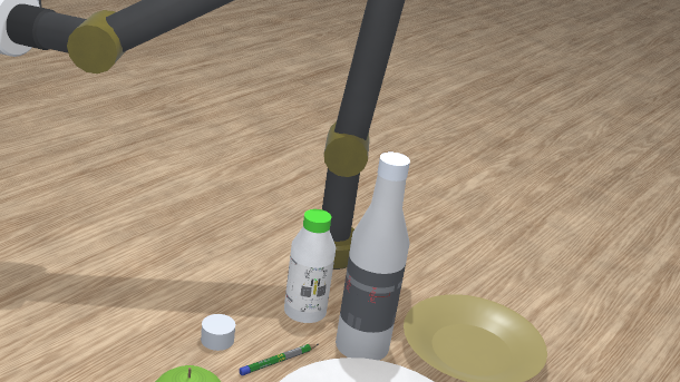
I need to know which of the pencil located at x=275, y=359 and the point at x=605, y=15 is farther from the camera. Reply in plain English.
Checking the pencil located at x=275, y=359 against the point at x=605, y=15, the farther from the camera turns out to be the point at x=605, y=15.

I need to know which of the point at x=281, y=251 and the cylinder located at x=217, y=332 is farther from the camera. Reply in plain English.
Checking the point at x=281, y=251 against the cylinder located at x=217, y=332, the farther from the camera turns out to be the point at x=281, y=251.

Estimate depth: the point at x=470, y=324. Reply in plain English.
In camera coordinates, the point at x=470, y=324 has a depth of 0.995 m.

